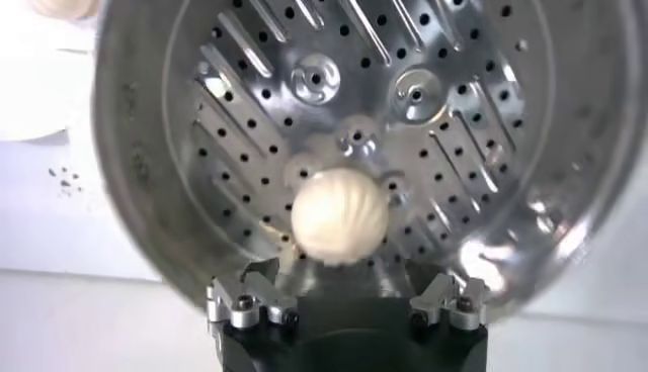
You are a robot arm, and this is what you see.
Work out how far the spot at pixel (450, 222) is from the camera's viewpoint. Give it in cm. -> 28.4 cm
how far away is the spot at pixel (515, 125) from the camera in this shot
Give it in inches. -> 9.8 in
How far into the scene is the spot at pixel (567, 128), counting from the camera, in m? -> 0.227 m
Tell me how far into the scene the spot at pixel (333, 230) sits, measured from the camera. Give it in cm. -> 24.0 cm
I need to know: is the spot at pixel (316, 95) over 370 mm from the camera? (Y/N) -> N
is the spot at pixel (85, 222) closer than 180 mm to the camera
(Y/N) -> N
